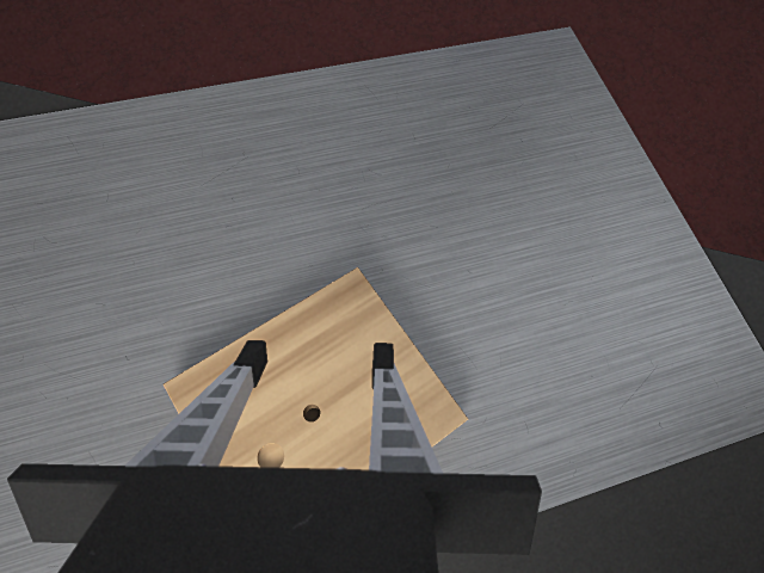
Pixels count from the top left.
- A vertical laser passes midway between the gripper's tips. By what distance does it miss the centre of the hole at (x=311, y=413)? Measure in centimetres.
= 2.0
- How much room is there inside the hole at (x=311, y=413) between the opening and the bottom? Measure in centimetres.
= 1.5
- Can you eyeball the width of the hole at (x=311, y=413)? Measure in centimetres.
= 0.9
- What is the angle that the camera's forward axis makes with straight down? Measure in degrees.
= 22
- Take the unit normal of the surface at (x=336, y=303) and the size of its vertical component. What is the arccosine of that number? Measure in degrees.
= 0
